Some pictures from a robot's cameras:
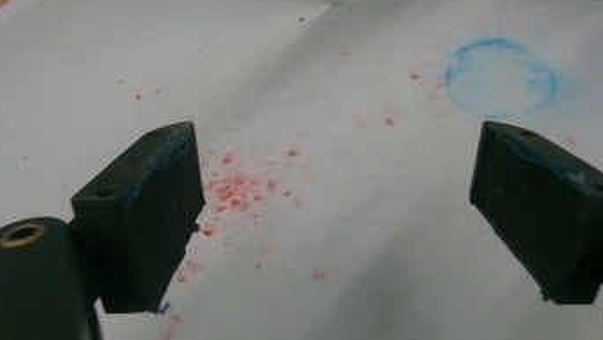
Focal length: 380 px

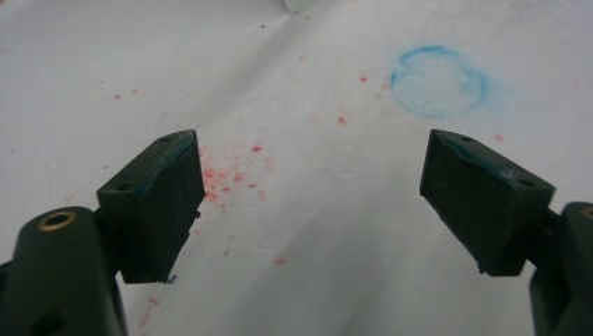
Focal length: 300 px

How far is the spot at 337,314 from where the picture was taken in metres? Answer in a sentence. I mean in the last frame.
It's roughly 0.115 metres from the lens.
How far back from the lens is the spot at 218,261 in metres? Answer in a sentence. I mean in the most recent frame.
I'd estimate 0.133 metres.
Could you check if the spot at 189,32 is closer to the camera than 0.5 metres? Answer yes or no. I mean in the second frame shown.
yes
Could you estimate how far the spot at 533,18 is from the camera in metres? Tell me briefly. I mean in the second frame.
Somewhere near 0.164 metres.
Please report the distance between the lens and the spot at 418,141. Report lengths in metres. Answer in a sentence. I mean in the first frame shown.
I'd estimate 0.162 metres.
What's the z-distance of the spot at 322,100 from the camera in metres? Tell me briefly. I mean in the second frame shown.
Looks like 0.165 metres.
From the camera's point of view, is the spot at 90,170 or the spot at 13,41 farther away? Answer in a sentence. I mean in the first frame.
I think the spot at 13,41.
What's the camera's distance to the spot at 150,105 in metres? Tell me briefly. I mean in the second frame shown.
Around 0.189 metres.
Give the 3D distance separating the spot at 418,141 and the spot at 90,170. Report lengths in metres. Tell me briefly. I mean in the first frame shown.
Approximately 0.168 metres.
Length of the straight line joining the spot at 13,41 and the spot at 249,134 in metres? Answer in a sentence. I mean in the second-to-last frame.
My estimate is 0.245 metres.
